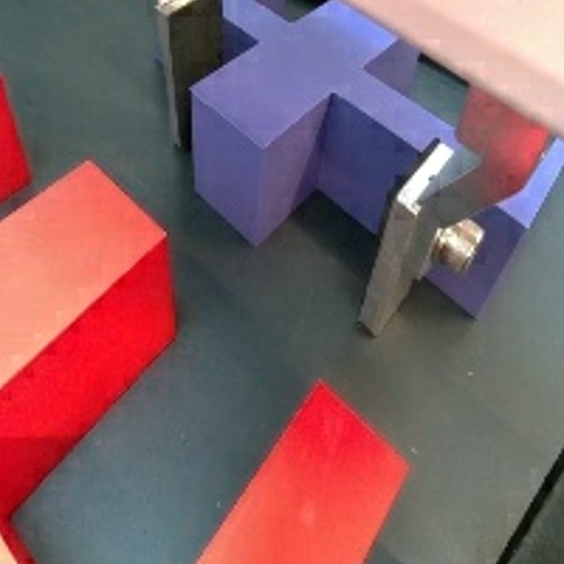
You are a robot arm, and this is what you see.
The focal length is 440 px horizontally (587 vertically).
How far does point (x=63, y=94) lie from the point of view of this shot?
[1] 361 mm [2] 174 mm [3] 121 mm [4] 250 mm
2
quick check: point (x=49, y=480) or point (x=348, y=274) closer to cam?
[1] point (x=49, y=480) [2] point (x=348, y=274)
1
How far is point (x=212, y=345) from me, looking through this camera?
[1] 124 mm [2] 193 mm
1
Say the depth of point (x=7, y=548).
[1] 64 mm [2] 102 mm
1
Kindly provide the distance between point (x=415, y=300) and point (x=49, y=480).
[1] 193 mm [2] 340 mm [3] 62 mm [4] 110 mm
4
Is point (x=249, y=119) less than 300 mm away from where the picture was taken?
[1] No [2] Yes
2
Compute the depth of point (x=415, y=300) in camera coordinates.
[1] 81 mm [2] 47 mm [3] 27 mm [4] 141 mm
4
